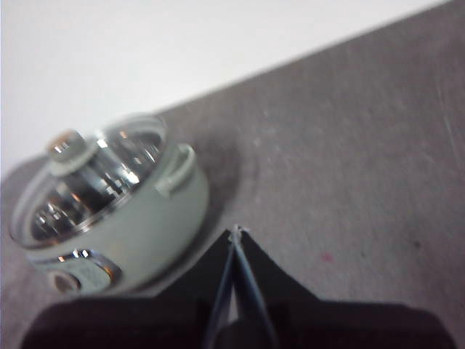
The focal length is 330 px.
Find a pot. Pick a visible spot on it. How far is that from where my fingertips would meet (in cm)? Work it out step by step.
Where the fingertips would meet: pixel (237, 236), depth ≈ 13.4 cm
Pot: pixel (123, 219), depth ≈ 36.6 cm
Ahead = object depth − fingertip depth = 36.6 − 13.4 = 23.2 cm
Right of the fingertips ≈ -12.7 cm
Down from the fingertips ≈ 2.5 cm
Distance = √(ahead² + right² + down²) = √(23.2² + (-12.7)² + 2.5²) = 26.6 cm
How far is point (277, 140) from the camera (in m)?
0.542
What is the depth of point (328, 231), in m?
0.379
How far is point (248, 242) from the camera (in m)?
0.115
